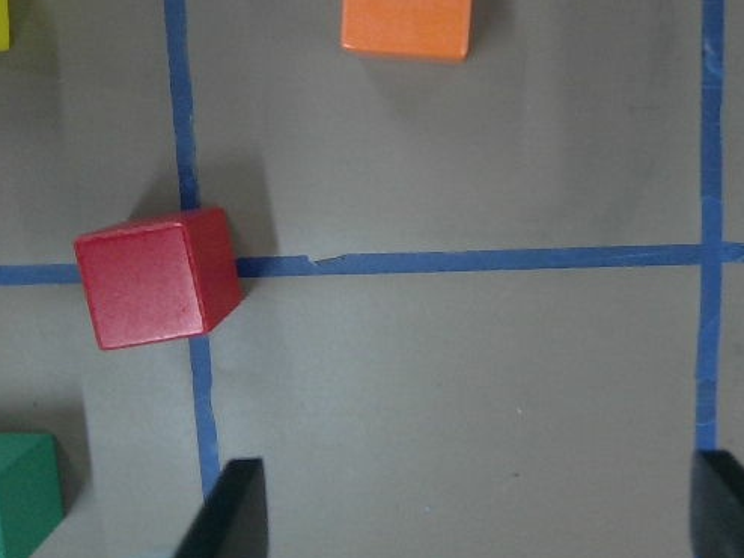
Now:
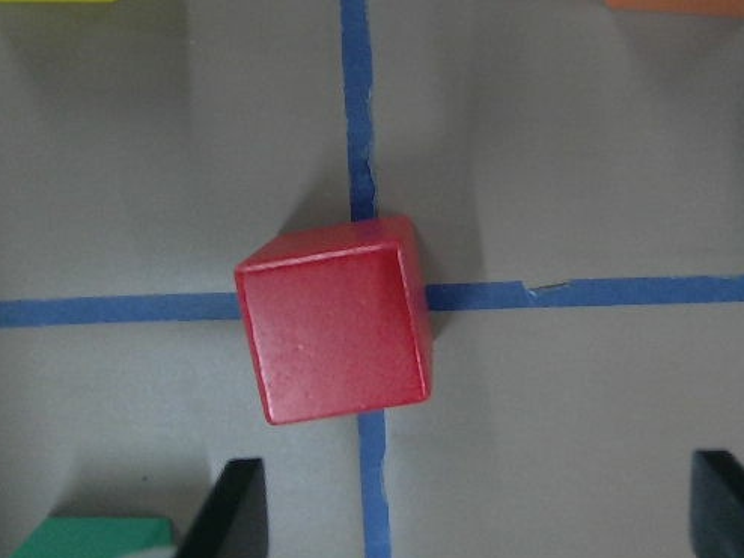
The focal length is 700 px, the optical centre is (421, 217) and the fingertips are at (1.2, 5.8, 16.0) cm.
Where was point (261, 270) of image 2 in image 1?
[91, 241]
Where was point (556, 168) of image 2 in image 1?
[327, 172]
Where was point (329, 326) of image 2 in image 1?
[139, 280]
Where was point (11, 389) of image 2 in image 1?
out of view
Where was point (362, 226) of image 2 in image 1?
[180, 213]
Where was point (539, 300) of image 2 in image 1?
[320, 270]
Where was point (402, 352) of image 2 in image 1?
[189, 297]
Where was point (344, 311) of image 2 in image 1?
[148, 270]
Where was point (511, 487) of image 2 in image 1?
[305, 411]
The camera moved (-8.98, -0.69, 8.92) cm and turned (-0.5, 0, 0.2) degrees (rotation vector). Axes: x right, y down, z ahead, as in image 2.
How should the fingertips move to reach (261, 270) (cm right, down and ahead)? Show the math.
Same point in image 1: (91, 241)
Lens distortion: small
Corrected for the turn = (91, 241) rotated by (0.5, 0, -0.2) degrees = (91, 236)
Parallax in x = 91 - 261 = -170 px
Pixels from centre = 91 - 421 = -330 px
Depth = (focal length * move right - pixels from centre * move ahead) / parallax = (700 * (-8.98) - (-330) * 8.92) / (-170) = (-6286 - (-2943.6)) / (-170) = -3342.4 / (-170) = 19.7 cm
Right of the camera = (x - centre x) * depth / focal length = (261 - 421) * 19.7 / 700 = -4.5 cm
Down from the camera = (y - centre y) * depth / focal length = (270 - 217) * 19.7 / 700 = 1.5 cm
Offset = (right, down, depth) - fingertips = (-4.5, 1.5, 19.7) - (1.2, 5.8, 16.0) = (-5.7, -4.3, 3.7) cm
If I closed now, would that point be between the fingertips? no
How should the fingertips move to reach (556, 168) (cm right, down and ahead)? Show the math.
Same point in image 1: (327, 172)
Lens distortion: small
Corrected for the turn = (327, 172) rotated by (0.5, 0, -0.2) degrees = (327, 166)
Parallax in x = 327 - 556 = -229 px
Pixels from centre = 327 - 421 = -94 px
Depth = (focal length * move right - pixels from centre * move ahead) / parallax = (700 * (-8.98) - (-94) * 8.92) / (-229) = (-6286 - (-838.48)) / (-229) = -5447.52 / (-229) = 23.8 cm
Right of the camera = (x - centre x) * depth / focal length = (556 - 421) * 23.8 / 700 = 4.6 cm
Down from the camera = (y - centre y) * depth / focal length = (168 - 217) * 23.8 / 700 = -1.7 cm
Offset = (right, down, depth) - fingertips = (4.6, -1.7, 23.8) - (1.2, 5.8, 16.0) = (3.4, -7.5, 7.8) cm
If I closed now, would that point be between the fingertips? no
